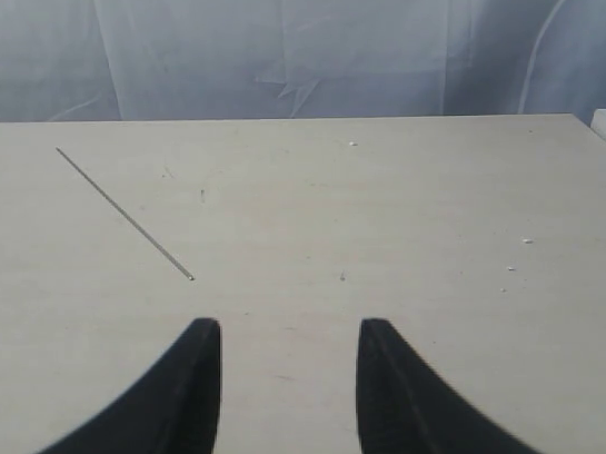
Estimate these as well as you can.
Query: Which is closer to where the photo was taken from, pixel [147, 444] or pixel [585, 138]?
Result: Pixel [147, 444].
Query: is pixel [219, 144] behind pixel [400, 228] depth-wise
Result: Yes.
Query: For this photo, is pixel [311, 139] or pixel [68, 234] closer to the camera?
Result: Pixel [68, 234].
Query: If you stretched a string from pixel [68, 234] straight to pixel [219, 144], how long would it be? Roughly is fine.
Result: 8 inches.
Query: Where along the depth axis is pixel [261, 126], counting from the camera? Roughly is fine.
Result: 26 inches.
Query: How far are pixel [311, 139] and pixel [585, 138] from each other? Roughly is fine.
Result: 12 inches.
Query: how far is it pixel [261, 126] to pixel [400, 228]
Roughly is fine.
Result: 10 inches.
